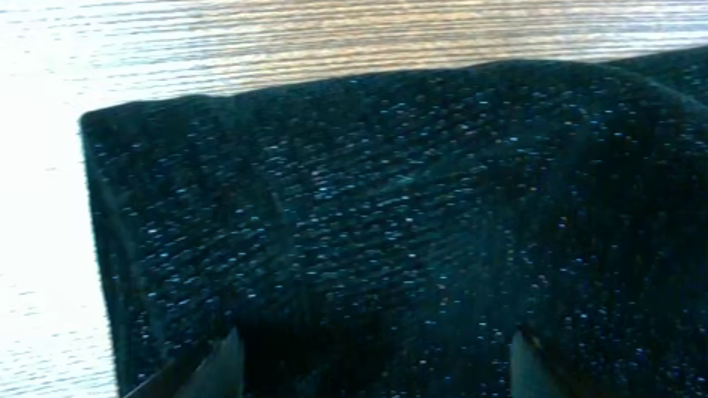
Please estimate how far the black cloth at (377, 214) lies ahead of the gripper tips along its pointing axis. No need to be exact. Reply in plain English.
For the fingertips to be even with the black cloth at (377, 214), the arm must advance 7 centimeters.
